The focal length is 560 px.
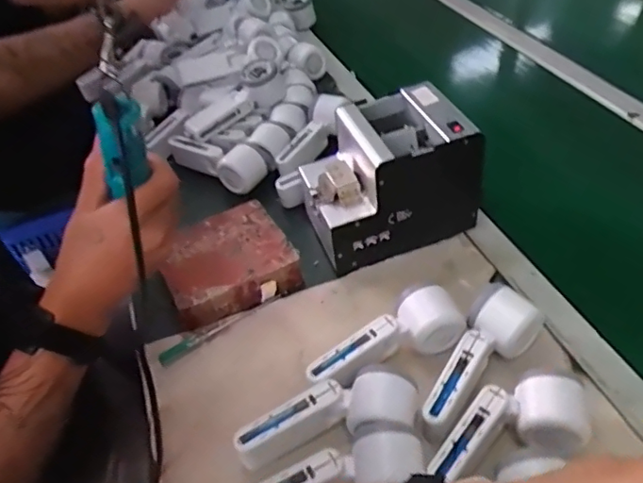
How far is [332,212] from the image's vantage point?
609 millimetres

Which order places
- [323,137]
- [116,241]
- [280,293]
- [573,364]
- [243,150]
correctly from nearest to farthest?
[116,241] < [573,364] < [280,293] < [243,150] < [323,137]

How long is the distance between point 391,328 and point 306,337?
10.5 cm

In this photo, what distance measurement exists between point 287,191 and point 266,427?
322mm

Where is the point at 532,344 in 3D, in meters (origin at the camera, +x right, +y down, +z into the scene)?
(0.208, 0.102, 0.549)

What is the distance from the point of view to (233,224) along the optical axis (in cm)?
66.1

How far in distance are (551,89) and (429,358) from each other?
1134 millimetres

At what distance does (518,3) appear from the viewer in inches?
58.27

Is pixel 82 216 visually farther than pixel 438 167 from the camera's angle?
No

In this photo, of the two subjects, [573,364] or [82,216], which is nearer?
[82,216]

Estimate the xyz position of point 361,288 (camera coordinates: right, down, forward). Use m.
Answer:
(0.046, 0.053, 0.634)

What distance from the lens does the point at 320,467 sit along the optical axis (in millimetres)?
444

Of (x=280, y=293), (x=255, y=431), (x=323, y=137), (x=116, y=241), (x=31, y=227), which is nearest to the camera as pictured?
(x=116, y=241)

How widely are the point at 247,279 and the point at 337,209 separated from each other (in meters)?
0.124

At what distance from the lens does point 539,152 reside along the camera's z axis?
4.824ft

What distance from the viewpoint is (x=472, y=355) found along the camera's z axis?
1.672ft

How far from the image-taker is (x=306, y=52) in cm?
91.3

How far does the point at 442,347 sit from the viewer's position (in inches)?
21.39

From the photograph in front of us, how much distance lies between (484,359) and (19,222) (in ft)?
3.306

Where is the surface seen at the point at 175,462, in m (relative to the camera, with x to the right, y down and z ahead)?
(-0.128, 0.194, 0.487)

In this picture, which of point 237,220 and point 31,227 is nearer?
point 237,220

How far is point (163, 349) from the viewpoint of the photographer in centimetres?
57.2

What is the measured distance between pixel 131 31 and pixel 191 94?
0.389ft
